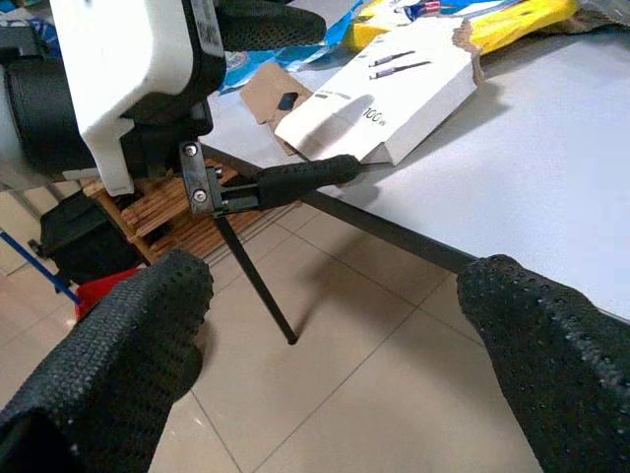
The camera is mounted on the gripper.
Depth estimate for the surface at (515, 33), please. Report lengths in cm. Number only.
25.2
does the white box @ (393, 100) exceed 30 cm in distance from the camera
No.
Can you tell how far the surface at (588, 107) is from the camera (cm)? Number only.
20.3
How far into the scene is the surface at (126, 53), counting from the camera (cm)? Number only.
10.5
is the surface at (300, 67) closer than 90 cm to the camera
Yes.
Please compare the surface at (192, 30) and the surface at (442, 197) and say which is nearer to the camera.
surface at (192, 30)
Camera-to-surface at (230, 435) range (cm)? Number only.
91.1
